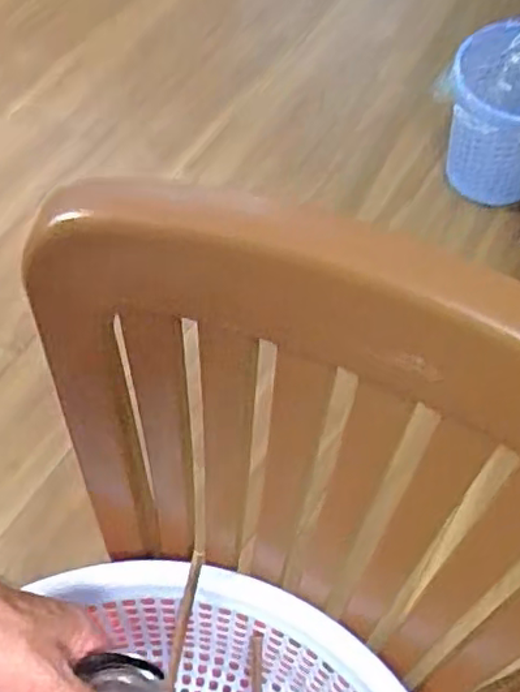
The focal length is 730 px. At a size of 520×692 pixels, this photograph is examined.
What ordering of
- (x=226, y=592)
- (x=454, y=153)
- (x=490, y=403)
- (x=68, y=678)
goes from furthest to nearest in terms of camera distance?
(x=454, y=153) > (x=226, y=592) > (x=68, y=678) > (x=490, y=403)

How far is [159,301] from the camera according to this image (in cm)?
37.1

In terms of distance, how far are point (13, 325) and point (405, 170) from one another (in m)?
1.037

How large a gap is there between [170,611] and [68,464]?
0.786 m

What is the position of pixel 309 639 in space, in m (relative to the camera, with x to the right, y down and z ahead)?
(0.036, 0.214, 0.514)

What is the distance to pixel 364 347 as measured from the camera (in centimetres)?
34.4

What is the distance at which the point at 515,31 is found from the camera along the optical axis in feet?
4.770

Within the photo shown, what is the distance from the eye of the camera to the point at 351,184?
1.999m

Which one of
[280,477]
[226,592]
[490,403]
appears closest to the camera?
[490,403]

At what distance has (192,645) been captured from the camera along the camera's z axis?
591mm

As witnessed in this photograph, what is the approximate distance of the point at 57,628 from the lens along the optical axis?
0.404m

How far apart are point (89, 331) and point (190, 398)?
73 mm

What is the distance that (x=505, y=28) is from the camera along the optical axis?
1.463 meters

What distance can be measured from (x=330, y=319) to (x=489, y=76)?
1310mm

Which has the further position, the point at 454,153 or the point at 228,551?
the point at 454,153

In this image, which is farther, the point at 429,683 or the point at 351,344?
the point at 429,683

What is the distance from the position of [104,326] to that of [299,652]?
302 millimetres

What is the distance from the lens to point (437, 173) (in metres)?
1.764

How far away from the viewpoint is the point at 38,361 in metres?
1.362

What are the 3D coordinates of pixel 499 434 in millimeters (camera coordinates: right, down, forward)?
(110, 41, 336)

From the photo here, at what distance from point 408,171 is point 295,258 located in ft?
5.361

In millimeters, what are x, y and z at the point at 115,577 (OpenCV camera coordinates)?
(-107, 171, 525)

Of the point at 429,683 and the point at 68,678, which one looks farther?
the point at 429,683
